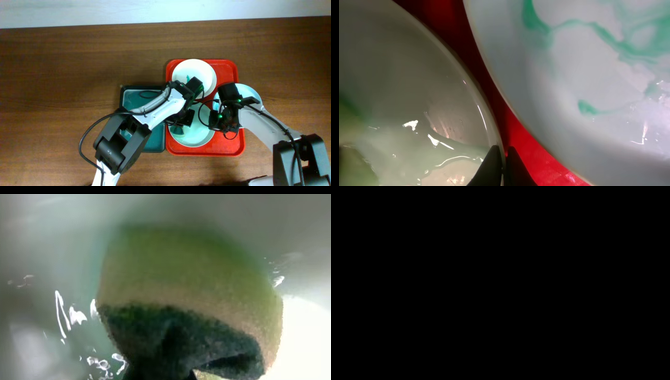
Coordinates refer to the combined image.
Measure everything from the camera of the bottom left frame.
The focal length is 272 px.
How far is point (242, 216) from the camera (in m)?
0.08
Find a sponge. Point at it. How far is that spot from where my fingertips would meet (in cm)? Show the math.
Where the fingertips would meet: pixel (160, 359), depth ≈ 9.5 cm
Sponge: pixel (191, 300), depth ≈ 8.6 cm
Forward = object depth - fingertip depth = 8.6 - 9.5 = -0.9 cm
Right of the fingertips ≈ 1.0 cm
Down from the fingertips ≈ -2.2 cm
Distance = sqrt(forward^2 + right^2 + down^2) = sqrt((-0.9)^2 + 1.0^2 + (-2.2)^2) = 2.6 cm
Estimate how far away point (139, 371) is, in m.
0.07
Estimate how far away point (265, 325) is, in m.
0.10
